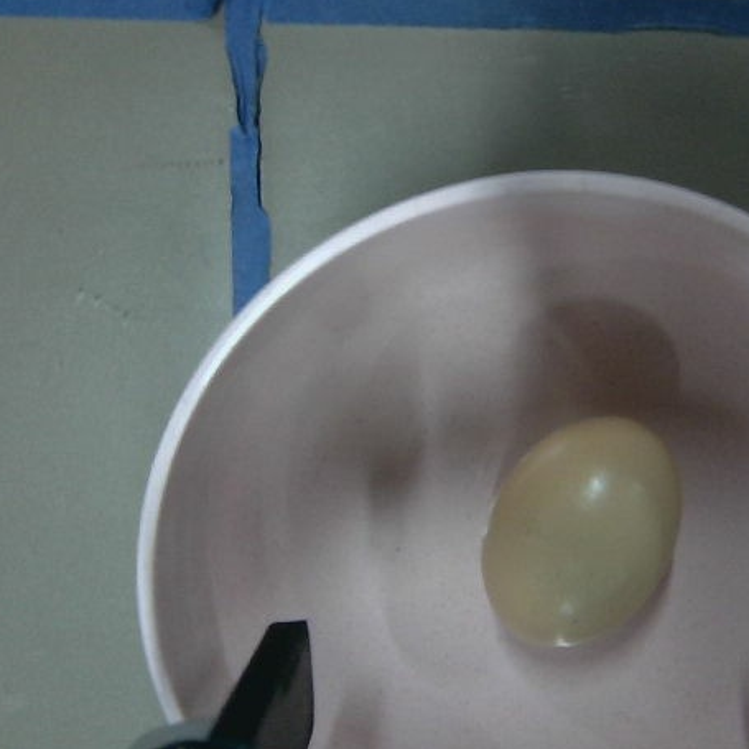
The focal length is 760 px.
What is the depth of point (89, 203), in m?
0.193
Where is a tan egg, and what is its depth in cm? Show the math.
Pixel: (578, 547)
Edge pixels: (581, 422), (581, 641)
Size in pixels = 641 - 422 = 219 px
Physical size ~ 5.1 cm
Distance from the camera = focal length * physical size / size in pixels = 760 * 5.1 / 219 = 17.7 cm
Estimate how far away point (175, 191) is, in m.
0.193
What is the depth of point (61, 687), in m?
0.214
